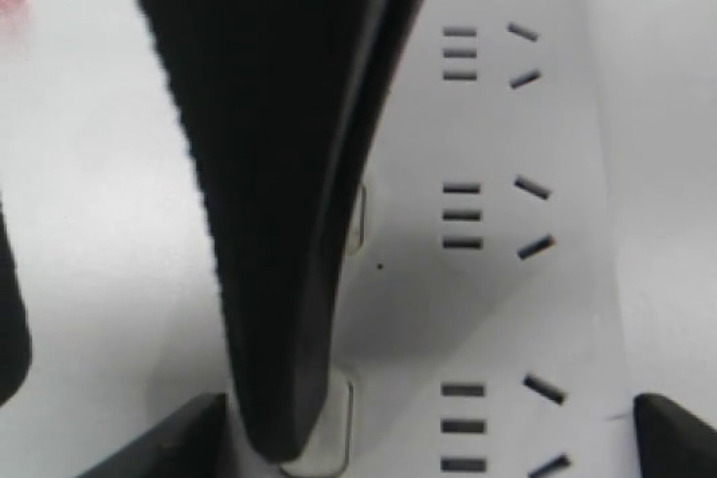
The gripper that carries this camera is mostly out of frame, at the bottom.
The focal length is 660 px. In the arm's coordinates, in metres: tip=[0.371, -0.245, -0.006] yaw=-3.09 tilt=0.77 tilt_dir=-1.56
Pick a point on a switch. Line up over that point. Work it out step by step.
Switch: pixel (336, 431)
Spot straight below the gripper: (436, 468)
Error right in the image ≈ -0.018 m
Error up in the image ≈ 0.004 m
Image right, in the arm's axes = (cos(yaw), sin(yaw)) = (cos(-3.09), sin(-3.09)) = (-0.999, -0.052)
Image up, in the arm's axes = (-sin(yaw), cos(yaw)) = (0.052, -0.999)
Move = error right × image right + error up × image up = -0.018 × (-0.999, -0.052) + 0.004 × (0.052, -0.999) = (0.018, -0.003) m
Goal = tip + move = (0.371, -0.245) + (0.018, -0.003) = (0.389, -0.248) m
Length of the move = √(0.018² + (-0.003)²) = 0.018 m
Lined up to begin with (within 0.02 m)? 0.018 < 0.02, so yes
